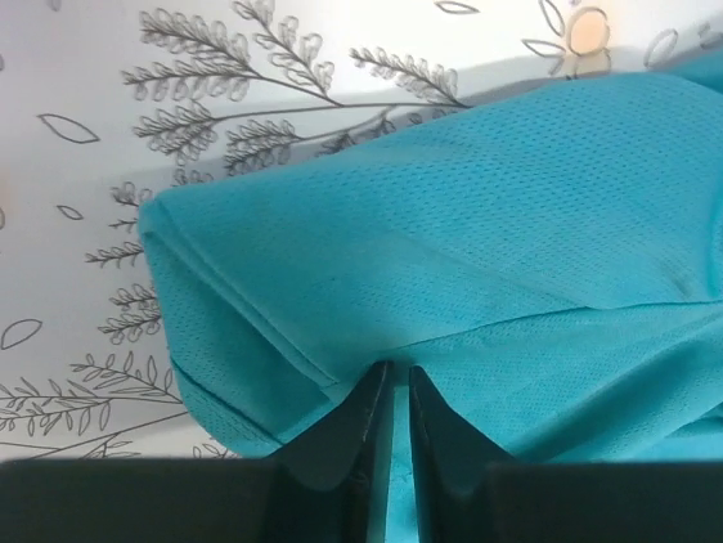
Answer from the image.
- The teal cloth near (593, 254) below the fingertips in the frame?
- No.
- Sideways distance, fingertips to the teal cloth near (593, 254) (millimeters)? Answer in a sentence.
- In the left-right direction, the teal cloth near (593, 254) is displaced from the claw by 53 millimeters to the right.
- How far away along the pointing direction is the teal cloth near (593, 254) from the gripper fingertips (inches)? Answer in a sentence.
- The forward distance from the fingertips along the approach axis to the teal cloth near (593, 254) is 0.7 inches.
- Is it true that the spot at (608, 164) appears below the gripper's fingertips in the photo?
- No.
